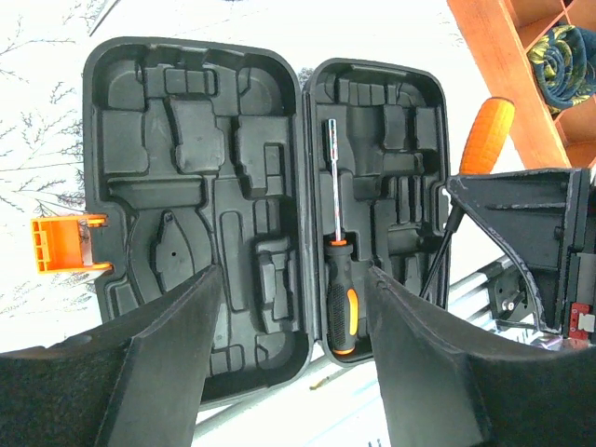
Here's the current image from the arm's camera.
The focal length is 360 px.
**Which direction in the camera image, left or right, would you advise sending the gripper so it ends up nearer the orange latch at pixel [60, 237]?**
Left

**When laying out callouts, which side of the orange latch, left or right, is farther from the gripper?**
Left

